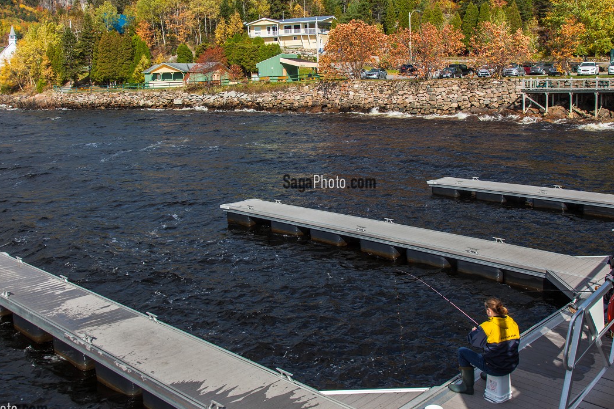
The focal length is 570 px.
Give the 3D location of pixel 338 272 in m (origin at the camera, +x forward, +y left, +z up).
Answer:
(18.35, -1.02, -2.17)

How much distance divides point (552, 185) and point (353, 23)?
53.7 metres

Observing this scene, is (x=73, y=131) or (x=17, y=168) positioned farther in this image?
(x=73, y=131)

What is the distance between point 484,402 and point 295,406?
10.3 ft

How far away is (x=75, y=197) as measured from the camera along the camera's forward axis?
29.5 meters

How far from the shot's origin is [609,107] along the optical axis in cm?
4854

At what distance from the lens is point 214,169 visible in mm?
35408

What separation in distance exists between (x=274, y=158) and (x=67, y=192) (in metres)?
13.3

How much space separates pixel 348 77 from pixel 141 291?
60.8 metres

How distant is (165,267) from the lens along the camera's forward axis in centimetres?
1937

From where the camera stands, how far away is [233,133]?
51.2 m

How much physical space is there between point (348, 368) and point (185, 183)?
20.9 metres

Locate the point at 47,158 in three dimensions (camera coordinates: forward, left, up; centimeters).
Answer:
(4159, 1856, 335)

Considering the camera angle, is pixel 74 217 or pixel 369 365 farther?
pixel 74 217

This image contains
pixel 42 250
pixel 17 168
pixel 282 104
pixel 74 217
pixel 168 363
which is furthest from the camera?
pixel 282 104

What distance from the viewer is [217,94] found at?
262 feet

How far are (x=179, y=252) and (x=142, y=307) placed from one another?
4.63 m

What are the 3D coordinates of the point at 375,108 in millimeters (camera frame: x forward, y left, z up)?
(64074, -7717, 10910)

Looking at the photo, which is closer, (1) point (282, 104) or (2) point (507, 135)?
(2) point (507, 135)

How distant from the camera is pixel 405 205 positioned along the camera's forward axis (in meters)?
25.2

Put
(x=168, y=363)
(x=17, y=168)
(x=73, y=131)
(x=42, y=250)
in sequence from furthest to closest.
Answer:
(x=73, y=131)
(x=17, y=168)
(x=42, y=250)
(x=168, y=363)

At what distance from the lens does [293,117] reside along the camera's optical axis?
63.1 meters

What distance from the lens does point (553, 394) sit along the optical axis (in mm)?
9114
